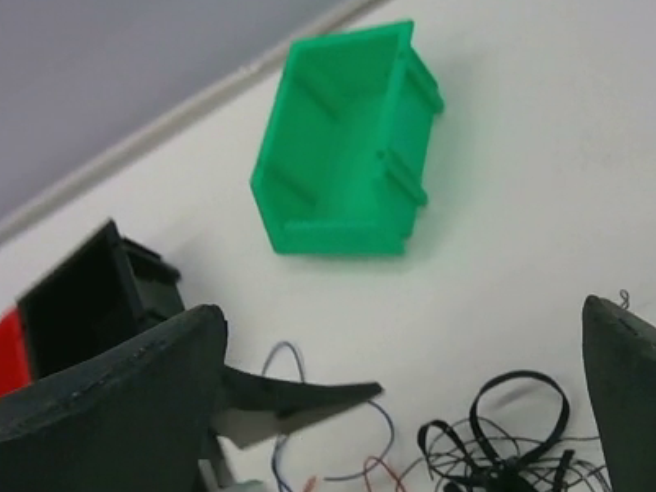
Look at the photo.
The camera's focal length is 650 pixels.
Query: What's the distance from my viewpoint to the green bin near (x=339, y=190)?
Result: 568mm.
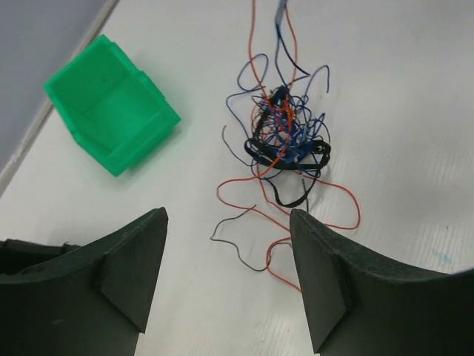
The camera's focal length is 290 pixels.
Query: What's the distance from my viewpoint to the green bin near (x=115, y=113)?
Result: 464mm.
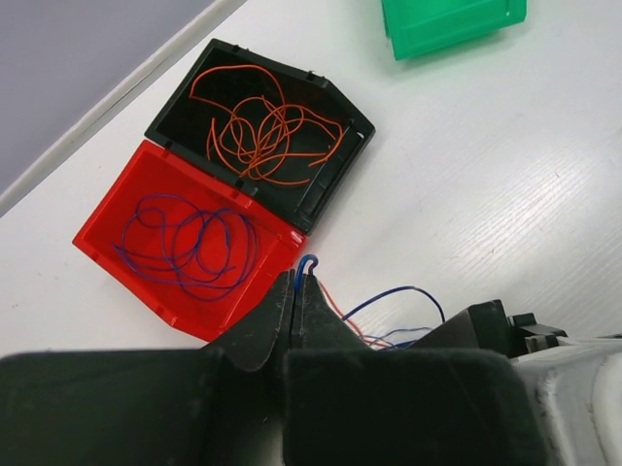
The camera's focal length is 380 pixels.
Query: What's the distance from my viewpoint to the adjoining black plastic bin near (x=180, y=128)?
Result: 370mm.
